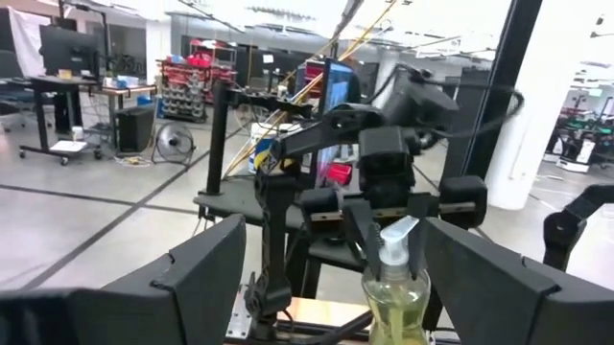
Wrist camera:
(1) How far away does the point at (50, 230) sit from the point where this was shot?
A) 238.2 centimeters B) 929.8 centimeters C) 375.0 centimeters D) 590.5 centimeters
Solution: A)
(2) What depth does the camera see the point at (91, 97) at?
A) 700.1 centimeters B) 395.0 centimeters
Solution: B)
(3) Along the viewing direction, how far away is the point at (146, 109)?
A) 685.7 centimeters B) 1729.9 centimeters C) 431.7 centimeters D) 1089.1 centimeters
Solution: C)
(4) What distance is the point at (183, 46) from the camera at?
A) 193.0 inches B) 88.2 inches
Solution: A)
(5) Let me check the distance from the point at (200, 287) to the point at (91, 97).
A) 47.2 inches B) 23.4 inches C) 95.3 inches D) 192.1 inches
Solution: D)
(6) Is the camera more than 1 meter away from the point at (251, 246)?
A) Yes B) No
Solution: A)
